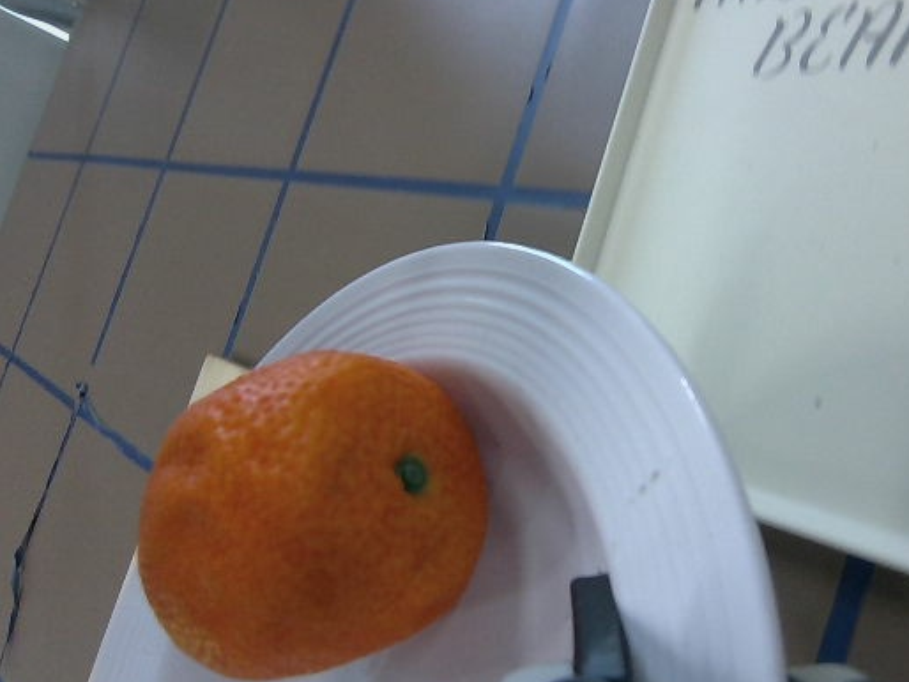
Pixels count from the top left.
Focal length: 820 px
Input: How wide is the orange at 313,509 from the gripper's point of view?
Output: 3.0 in
